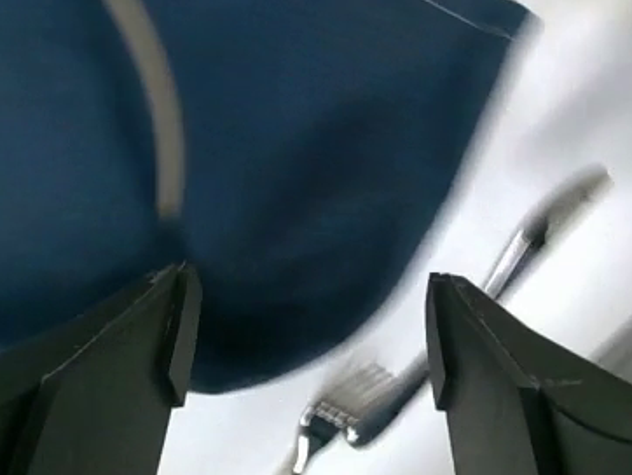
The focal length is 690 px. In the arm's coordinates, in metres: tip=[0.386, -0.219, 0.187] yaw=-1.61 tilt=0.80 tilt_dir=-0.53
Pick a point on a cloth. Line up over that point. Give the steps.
Cloth: pixel (96, 44)
Spot straight below the gripper: (153, 179)
Gap right in the image ~ -0.021 m
Gap up in the image ~ 0.057 m
Image right, in the arm's axes = (cos(yaw), sin(yaw)) = (cos(-1.61), sin(-1.61)) = (-0.039, -0.999)
Image up, in the arm's axes = (-sin(yaw), cos(yaw)) = (0.999, -0.039)
Move = gap right * image right + gap up * image up = -0.021 * (-0.039, -0.999) + 0.057 * (0.999, -0.039) = (0.058, 0.019) m
Target = tip + move = (0.386, -0.219) + (0.058, 0.019) = (0.444, -0.200) m
Distance to move = sqrt(0.058**2 + 0.019**2) = 0.061 m
Already lined up (within 0.02 m)? 0.061 >= 0.02, so no
